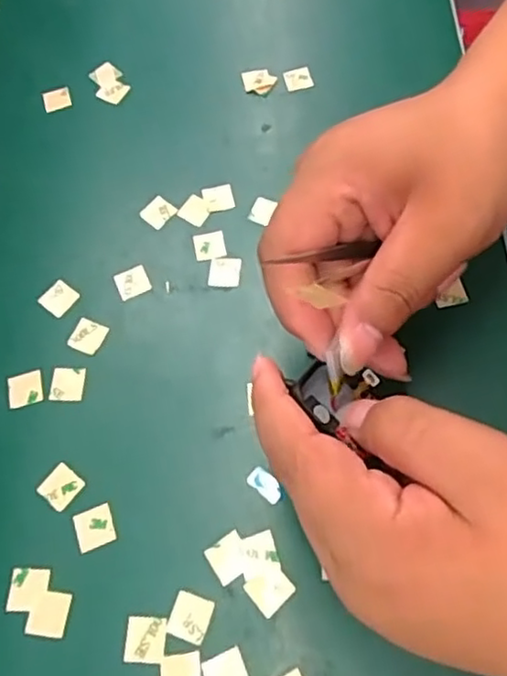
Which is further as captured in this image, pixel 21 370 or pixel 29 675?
pixel 21 370

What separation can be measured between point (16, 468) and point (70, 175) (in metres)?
0.157

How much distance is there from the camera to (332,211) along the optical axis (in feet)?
0.752

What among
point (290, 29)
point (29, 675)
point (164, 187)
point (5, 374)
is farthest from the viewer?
point (290, 29)

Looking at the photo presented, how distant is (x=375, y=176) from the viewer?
226mm

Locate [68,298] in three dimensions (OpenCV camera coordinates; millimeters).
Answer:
(-92, -21, 330)

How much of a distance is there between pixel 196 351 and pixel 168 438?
0.138 feet

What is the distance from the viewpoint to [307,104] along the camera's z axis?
0.363 m

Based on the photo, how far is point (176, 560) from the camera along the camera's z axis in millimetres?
282

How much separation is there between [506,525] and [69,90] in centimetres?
33.1

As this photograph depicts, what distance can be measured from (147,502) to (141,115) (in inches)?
8.46

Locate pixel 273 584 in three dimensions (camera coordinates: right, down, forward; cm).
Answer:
(0.8, 9.7, 27.5)

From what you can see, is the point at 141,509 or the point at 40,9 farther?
the point at 40,9

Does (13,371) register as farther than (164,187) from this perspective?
No

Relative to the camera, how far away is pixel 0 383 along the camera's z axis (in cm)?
31.7

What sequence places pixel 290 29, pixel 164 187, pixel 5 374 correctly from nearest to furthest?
1. pixel 5 374
2. pixel 164 187
3. pixel 290 29

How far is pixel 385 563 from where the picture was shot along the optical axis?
0.206 m

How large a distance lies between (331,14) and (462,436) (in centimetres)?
29.3

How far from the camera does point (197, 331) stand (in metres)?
0.319

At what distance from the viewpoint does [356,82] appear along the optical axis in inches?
14.29

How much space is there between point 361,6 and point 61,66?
190mm

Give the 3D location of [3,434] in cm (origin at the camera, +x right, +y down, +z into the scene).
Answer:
(-11.3, 4.2, 30.7)

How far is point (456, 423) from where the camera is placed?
0.214 m
